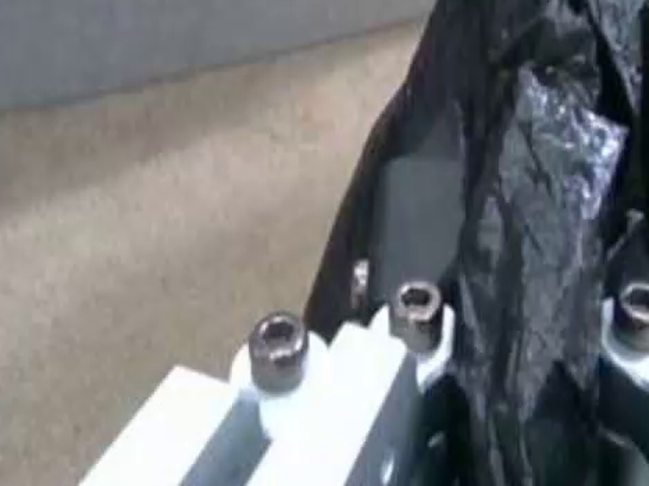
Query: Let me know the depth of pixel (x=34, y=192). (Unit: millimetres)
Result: 520 mm
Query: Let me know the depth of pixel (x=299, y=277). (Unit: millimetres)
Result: 544 mm
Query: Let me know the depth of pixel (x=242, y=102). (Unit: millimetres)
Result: 612 mm
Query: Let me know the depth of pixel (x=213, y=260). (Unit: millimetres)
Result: 531 mm
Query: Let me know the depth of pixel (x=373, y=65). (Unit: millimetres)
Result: 684 mm
